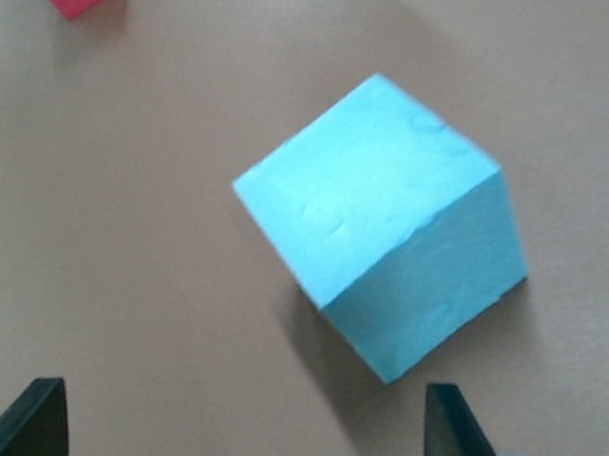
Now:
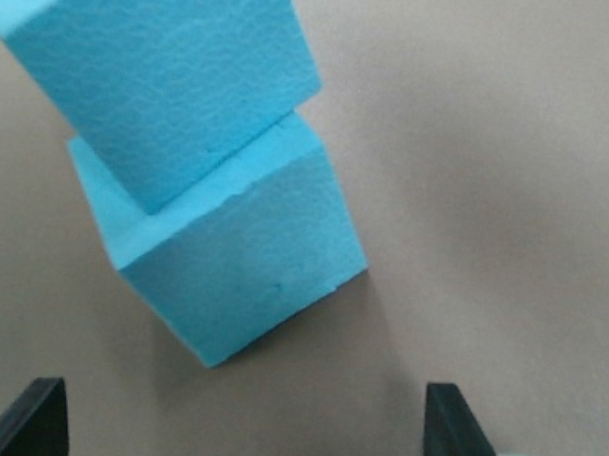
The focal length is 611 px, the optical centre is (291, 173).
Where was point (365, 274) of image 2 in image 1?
[525, 281]
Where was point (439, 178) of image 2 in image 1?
[583, 179]
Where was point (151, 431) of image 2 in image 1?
[341, 447]
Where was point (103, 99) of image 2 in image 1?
moved
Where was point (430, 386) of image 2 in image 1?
on the gripper
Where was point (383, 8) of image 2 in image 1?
[487, 9]
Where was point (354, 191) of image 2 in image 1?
hidden
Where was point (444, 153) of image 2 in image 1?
[583, 153]
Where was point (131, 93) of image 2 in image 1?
moved
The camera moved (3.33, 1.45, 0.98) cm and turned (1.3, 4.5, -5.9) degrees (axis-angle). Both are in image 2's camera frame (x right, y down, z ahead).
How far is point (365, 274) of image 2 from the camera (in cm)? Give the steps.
Match in image 1: (525, 281)
Lens distortion: small
Corrected for the turn = (525, 281) rotated by (-1.3, -4.5, 5.9) degrees = (460, 313)
Parallax in x = 460 - 365 = 95 px
Pixels from centre = 460 - 291 = 169 px
Depth = (focal length * move right - pixels from centre * move ahead) / parallax = (611 * 3.33 - 169 * 0.98) / 95 = (2034.63 - 165.62) / 95 = 1869.01 / 95 = 19.7 cm
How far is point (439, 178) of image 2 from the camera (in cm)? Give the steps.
Match in image 1: (583, 179)
Lens distortion: small
Corrected for the turn = (583, 179) rotated by (-1.3, -4.5, 5.9) degrees = (524, 219)
Parallax in x = 524 - 439 = 85 px
Pixels from centre = 524 - 291 = 233 px
Depth = (focal length * move right - pixels from centre * move ahead) / parallax = (611 * 3.33 - 233 * 0.98) / 85 = (2034.63 - 228.34) / 85 = 1806.29 / 85 = 21.3 cm
